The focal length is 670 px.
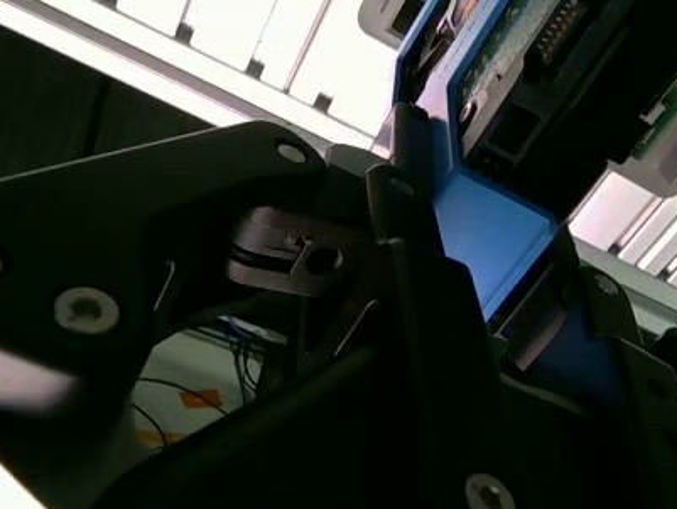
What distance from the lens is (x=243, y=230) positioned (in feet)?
0.353

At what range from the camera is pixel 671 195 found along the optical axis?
0.362 meters

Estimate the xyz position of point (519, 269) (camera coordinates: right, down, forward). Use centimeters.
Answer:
(3.8, 0.3, 13.7)

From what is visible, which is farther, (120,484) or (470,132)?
(470,132)

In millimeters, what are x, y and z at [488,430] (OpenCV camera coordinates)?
(17, 19, 73)

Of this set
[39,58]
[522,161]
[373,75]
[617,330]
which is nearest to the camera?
[617,330]

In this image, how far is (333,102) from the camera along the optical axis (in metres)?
0.367

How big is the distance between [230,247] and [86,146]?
1.298 meters

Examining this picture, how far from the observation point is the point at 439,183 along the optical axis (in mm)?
134

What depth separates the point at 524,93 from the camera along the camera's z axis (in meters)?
0.123

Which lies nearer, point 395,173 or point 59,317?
point 59,317

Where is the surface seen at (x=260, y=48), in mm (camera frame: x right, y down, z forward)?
(-40, -109, 356)

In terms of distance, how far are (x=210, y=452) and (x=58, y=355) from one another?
0.018m

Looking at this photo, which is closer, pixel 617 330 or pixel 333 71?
pixel 617 330

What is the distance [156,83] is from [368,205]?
0.289 m

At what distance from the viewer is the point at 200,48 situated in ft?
1.182

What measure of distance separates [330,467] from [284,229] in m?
0.047

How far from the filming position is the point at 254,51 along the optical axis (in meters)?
0.357

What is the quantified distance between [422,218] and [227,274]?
33 mm

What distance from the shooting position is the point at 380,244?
10.1 centimetres

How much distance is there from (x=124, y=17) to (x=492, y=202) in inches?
11.27

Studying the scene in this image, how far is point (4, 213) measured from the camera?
0.082m

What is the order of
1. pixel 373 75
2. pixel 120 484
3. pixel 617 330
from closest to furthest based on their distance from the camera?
1. pixel 120 484
2. pixel 617 330
3. pixel 373 75
